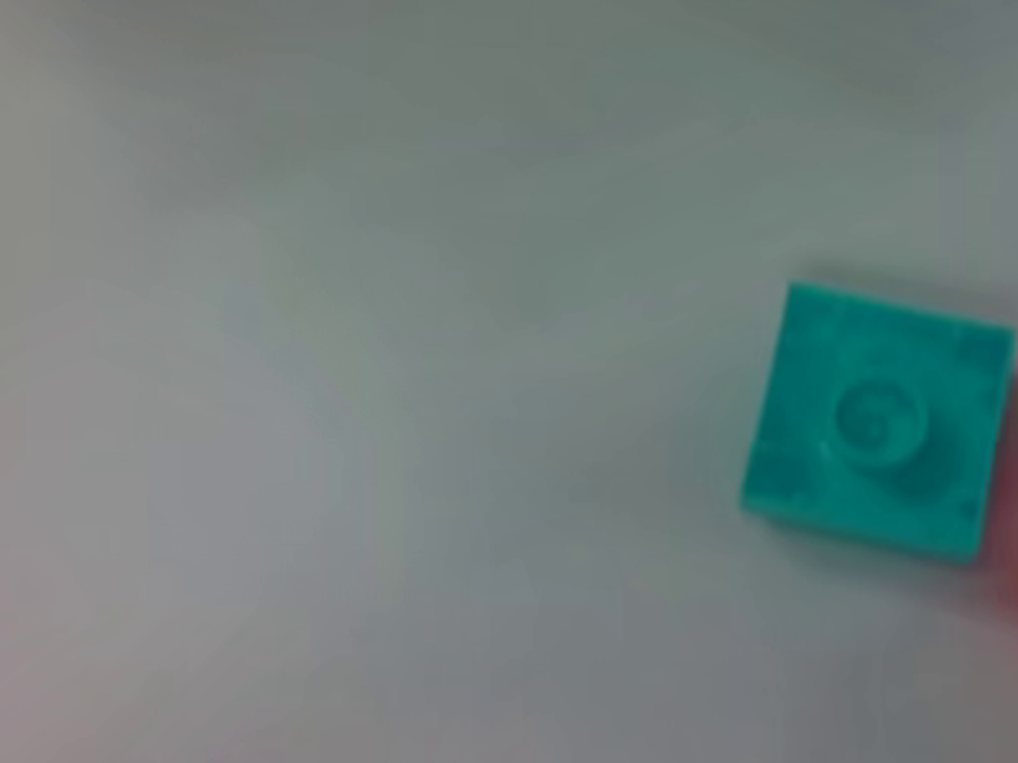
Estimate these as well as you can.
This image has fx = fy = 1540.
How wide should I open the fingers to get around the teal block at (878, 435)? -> 32 mm
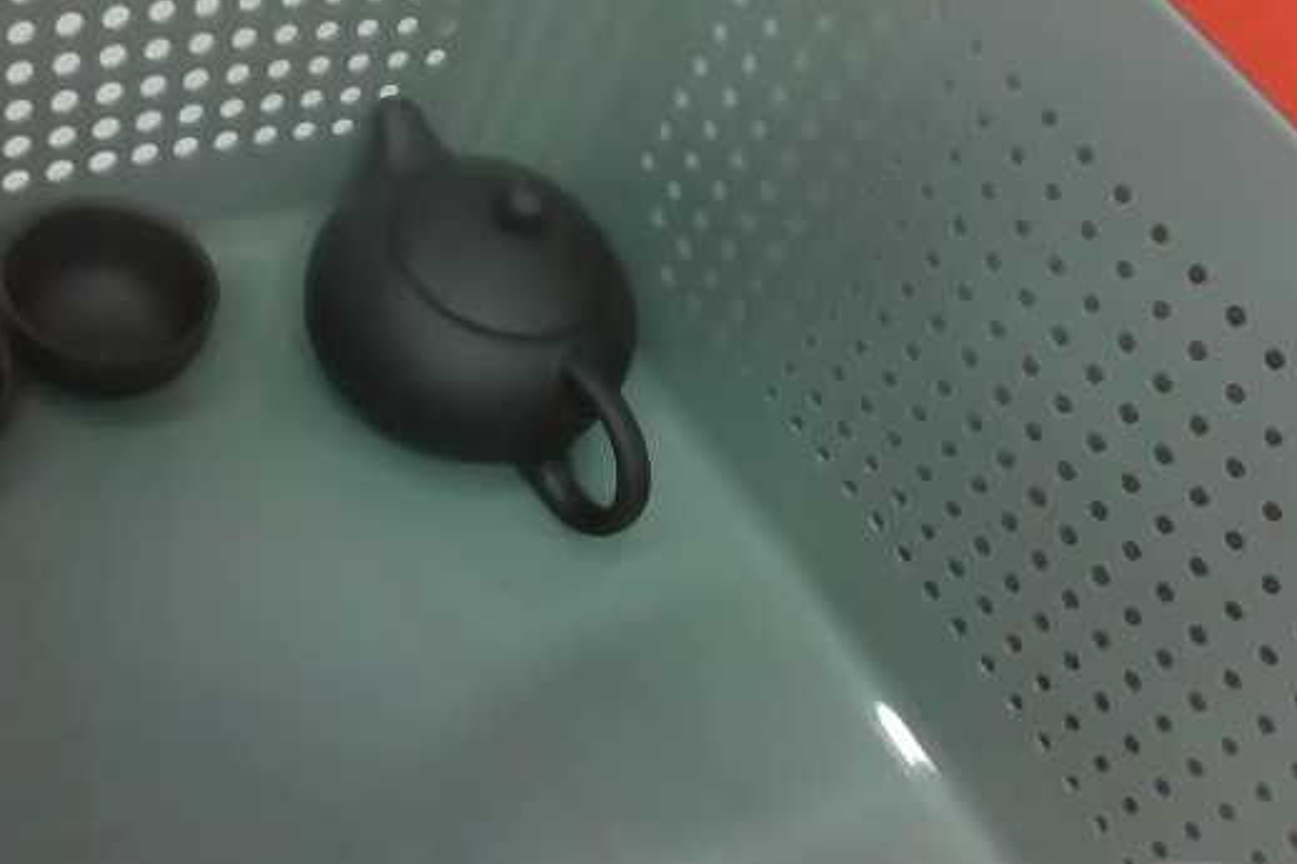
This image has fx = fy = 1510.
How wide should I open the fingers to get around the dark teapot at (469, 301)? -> 78 mm
